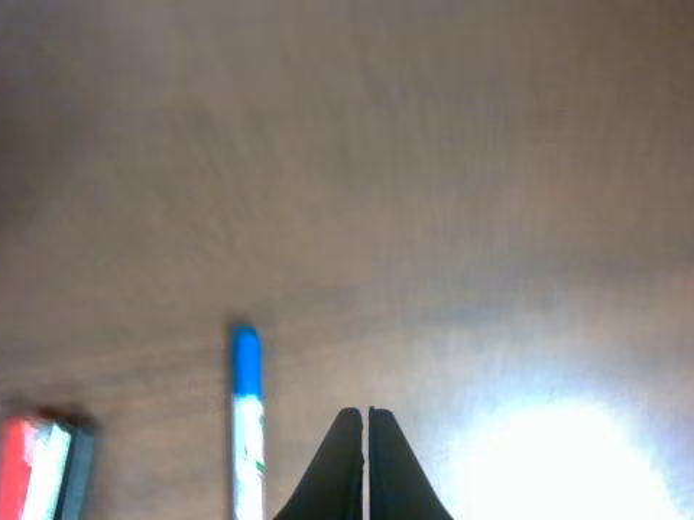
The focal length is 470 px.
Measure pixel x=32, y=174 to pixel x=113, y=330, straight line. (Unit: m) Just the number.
0.10

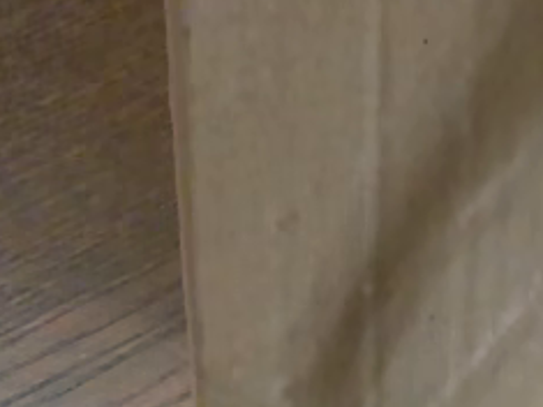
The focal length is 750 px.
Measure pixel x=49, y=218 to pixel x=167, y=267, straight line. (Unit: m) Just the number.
0.03

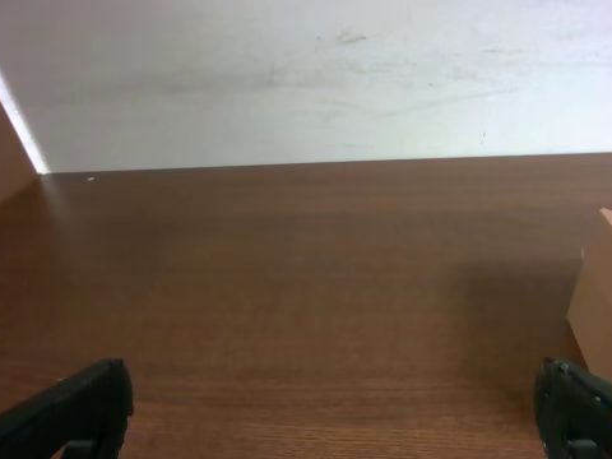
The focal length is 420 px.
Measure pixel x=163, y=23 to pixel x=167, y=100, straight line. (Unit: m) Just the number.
0.10

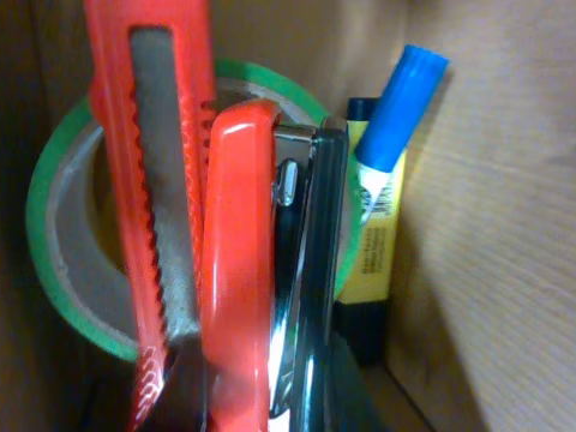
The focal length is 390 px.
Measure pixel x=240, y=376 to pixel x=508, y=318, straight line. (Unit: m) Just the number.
0.08

